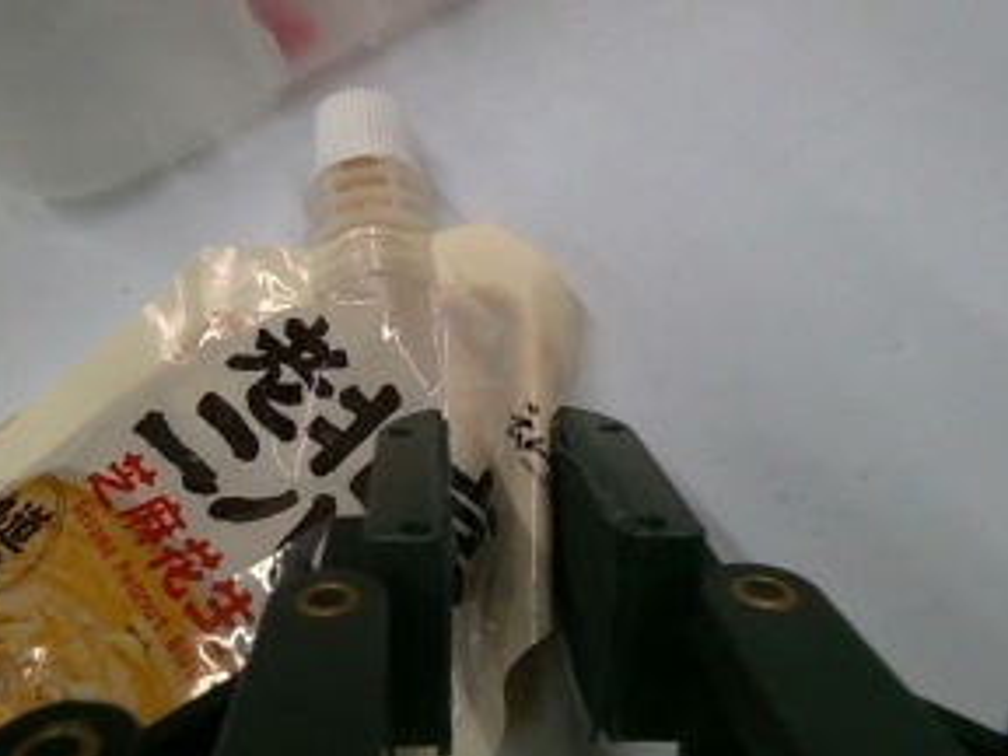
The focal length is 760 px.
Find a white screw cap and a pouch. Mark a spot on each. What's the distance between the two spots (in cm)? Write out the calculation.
White screw cap: pixel (369, 134), depth ≈ 12.9 cm
Pouch: pixel (75, 561), depth ≈ 10.5 cm
Gap across the image ≈ 7.8 cm
Depth gap = 12.9 - 10.5 = 2.4 cm
Straight-line distance = √(gap across the image² + depth gap²) = √(7.8² + 2.4²) = 8.2 cm
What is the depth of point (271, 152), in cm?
15.8
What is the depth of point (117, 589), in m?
0.102
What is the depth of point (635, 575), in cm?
6.9
